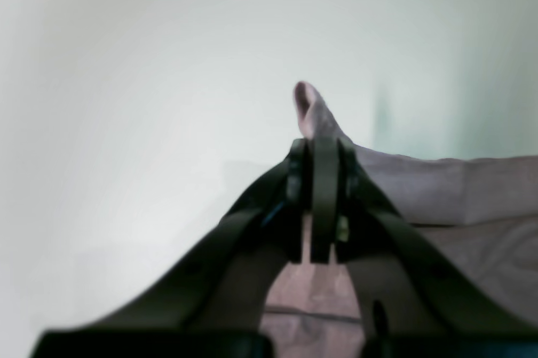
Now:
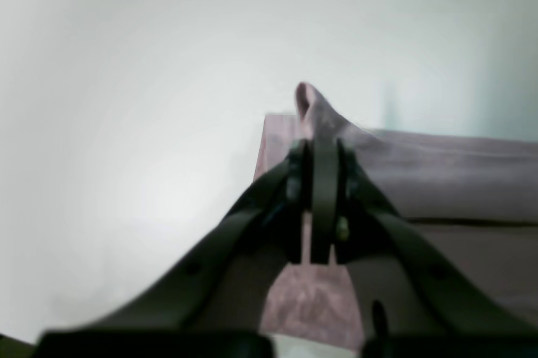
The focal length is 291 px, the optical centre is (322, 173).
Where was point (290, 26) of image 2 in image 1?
[258, 126]
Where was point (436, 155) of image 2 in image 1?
hidden
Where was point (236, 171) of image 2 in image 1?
hidden
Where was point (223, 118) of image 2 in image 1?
[187, 222]
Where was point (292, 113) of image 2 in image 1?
hidden
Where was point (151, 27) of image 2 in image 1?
[112, 128]
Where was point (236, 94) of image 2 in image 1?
[202, 197]
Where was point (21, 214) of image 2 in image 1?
out of view
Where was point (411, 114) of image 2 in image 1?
hidden
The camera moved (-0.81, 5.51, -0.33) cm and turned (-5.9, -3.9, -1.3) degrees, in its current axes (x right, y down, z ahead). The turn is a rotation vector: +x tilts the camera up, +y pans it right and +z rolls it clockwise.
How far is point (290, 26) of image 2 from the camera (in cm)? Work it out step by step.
In image 1: (258, 126)
Lens distortion: small
Corrected for the turn = (258, 126) rotated by (5.9, 3.9, 1.3) degrees = (279, 94)
Shift in y = 94 − 26 = 68 px
Pixels from centre = 94 − 173 = -79 px
Depth = (focal length × move down − pixels from centre × move ahead) / shift = (291 × 5.51 − (-79) × (-0.33)) / 68 = (1603.41 − 26.07) / 68 = 1577.34 / 68 = 23.2 cm
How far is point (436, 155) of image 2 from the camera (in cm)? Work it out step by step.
In image 1: hidden, so can't triangulate
Estimated depth ≈ 22.0 cm
